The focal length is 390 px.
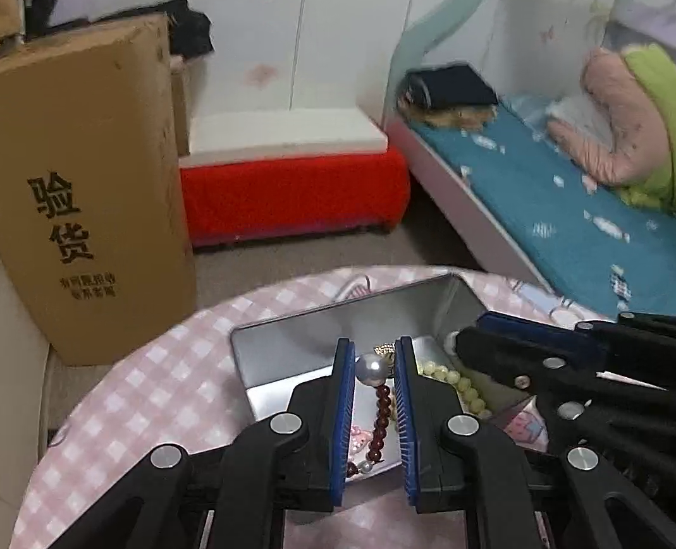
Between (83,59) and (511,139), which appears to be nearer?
(83,59)

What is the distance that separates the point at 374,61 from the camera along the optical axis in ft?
4.39

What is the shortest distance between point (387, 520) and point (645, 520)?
0.596 ft

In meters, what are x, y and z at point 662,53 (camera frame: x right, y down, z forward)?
(1.244, -0.856, 0.937)

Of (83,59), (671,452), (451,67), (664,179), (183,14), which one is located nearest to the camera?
(671,452)

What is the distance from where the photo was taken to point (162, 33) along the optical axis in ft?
2.24

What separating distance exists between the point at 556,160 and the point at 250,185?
1.09 m

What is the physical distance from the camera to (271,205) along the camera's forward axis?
4.077 ft

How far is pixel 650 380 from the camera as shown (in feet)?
0.37

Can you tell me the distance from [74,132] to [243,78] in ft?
2.79

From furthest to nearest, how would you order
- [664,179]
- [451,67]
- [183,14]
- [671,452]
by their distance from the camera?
[451,67]
[664,179]
[183,14]
[671,452]

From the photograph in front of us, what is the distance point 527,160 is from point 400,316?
3.942 ft

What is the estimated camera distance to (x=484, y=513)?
51mm

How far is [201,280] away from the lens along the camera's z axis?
1258 mm

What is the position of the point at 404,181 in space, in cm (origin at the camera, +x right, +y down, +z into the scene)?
(23.1, -32.6, 133.5)

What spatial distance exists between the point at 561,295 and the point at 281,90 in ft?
3.84

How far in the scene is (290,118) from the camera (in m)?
1.32

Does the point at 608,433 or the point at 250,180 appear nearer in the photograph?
the point at 608,433

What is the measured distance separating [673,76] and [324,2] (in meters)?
1.35

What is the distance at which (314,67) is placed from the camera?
1.30m

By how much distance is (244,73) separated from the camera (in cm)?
124.6

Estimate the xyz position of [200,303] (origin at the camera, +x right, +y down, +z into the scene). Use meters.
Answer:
(-0.439, 0.095, 1.196)
